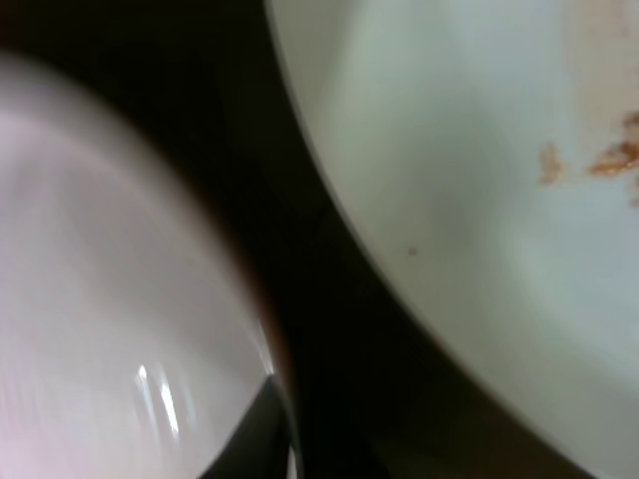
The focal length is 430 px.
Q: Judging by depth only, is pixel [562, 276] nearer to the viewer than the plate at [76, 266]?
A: yes
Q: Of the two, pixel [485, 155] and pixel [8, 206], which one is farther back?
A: pixel [8, 206]
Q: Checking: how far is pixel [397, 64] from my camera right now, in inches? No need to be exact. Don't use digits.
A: three inches
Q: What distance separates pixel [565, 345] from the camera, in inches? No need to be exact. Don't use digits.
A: three inches
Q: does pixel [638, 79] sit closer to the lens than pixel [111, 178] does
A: yes
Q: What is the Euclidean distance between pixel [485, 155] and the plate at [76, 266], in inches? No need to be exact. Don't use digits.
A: four inches
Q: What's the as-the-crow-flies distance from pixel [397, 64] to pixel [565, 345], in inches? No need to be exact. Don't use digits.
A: two inches
